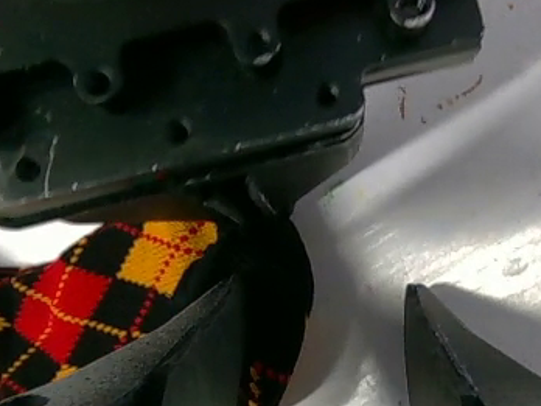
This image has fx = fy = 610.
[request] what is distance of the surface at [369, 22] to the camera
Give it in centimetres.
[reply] 8.2 centimetres
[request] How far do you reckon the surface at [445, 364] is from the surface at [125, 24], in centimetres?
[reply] 6.5 centimetres
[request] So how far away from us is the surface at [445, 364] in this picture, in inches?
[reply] 3.5 inches
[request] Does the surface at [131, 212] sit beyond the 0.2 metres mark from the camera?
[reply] no
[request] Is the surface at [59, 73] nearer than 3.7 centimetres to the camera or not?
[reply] no
